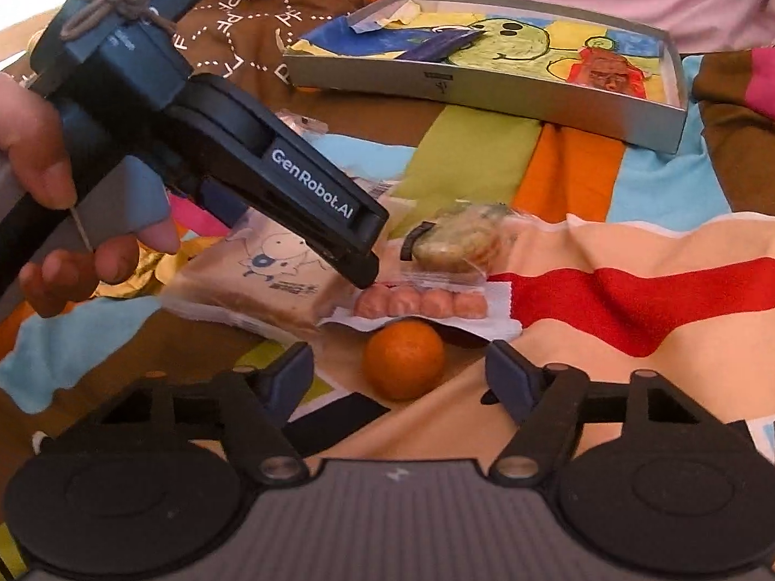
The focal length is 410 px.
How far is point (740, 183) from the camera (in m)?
0.177
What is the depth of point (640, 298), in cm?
16.1
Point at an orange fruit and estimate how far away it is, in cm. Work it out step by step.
Location: (403, 359)
Edges: (370, 384), (440, 336)
Size in pixels = sqrt((440 - 370)^2 + (384 - 336)^2) = 85 px
True size: about 3.5 cm
Distance = focal length * true size / size in pixels = 410 * 3.5 / 85 = 16.9 cm
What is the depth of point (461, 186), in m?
0.256
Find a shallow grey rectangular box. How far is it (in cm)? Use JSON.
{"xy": [636, 120], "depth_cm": 22.6}
